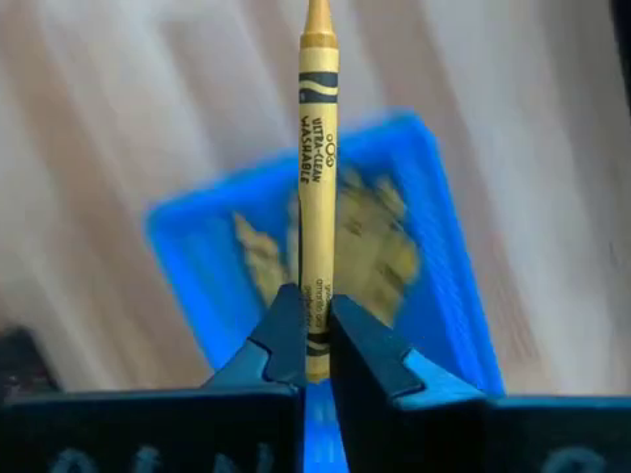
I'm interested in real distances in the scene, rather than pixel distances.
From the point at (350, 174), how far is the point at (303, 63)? 0.116m
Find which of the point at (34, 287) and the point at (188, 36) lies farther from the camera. The point at (34, 287)
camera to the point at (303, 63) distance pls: 0.088m
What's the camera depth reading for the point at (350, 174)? 0.202m
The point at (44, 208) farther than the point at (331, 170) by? 0.141m
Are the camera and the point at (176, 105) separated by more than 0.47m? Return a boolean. False
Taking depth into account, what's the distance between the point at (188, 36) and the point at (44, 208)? 0.129m
